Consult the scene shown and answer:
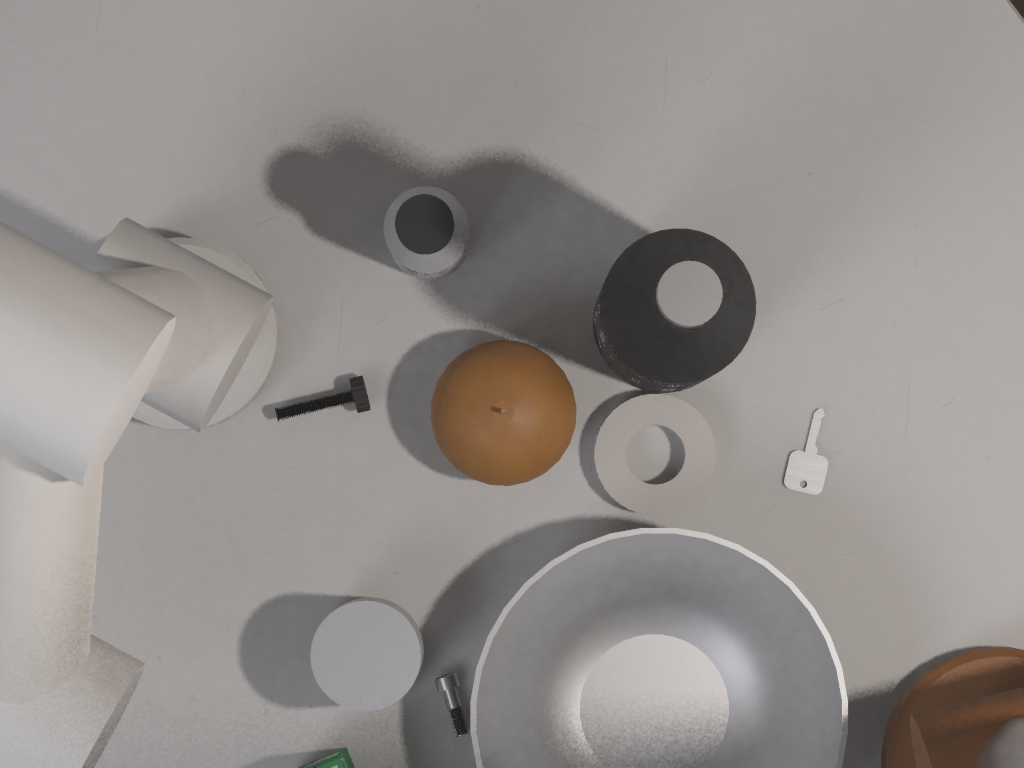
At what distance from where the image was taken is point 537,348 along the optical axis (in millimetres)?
2006

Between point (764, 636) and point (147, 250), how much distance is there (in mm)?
396

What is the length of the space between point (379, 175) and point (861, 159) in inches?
10.24

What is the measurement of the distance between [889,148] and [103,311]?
0.668m

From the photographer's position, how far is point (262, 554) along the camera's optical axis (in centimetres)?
204.3

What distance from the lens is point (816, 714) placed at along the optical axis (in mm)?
2000

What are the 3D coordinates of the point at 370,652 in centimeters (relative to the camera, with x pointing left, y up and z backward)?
(7.3, -13.9, -197.5)

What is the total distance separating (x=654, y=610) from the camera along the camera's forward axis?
203.5 cm

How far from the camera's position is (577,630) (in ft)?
6.662

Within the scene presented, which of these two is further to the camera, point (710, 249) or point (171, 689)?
point (171, 689)

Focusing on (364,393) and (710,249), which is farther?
(364,393)

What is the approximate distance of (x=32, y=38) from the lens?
2.051m

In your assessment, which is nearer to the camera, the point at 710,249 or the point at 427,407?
the point at 710,249

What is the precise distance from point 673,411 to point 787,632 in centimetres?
13.2

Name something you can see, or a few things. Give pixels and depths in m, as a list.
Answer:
- bottle [427, 232]: 1.928 m

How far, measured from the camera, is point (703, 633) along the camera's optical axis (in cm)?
203.6

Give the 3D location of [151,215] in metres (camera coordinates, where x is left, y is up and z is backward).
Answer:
(0.194, 0.091, -2.049)

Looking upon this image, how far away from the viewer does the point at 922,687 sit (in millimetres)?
2008
